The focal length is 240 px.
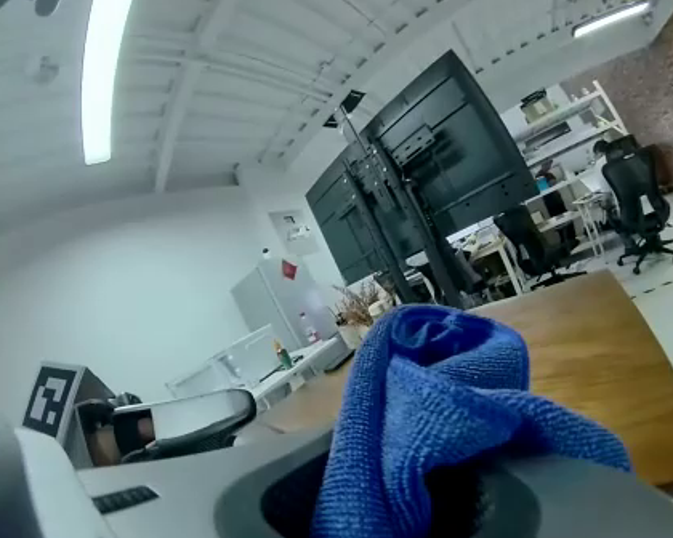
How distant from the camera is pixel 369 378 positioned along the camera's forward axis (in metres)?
0.083

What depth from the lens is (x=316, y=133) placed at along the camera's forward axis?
2.742m

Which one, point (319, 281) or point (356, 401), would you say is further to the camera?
point (319, 281)

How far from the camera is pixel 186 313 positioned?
6.538ft

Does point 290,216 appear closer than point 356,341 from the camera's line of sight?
No

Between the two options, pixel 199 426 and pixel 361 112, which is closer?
pixel 199 426

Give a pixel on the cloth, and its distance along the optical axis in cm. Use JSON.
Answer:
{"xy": [422, 434], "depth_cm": 6.0}

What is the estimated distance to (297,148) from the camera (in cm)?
299.4

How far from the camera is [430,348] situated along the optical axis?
9.6cm

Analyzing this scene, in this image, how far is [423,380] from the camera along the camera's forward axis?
0.072 m

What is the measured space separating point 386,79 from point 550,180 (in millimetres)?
2413

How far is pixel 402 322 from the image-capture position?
0.102m

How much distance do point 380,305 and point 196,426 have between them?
656 millimetres

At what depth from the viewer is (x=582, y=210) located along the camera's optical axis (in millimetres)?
1952

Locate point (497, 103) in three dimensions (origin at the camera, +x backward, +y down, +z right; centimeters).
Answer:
(-257.4, -237.4, 204.8)

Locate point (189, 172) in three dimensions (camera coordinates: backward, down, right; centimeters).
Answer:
(-254.4, -108.8, -164.0)

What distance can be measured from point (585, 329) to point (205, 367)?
75.04 inches

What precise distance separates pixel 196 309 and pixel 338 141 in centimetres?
269.8
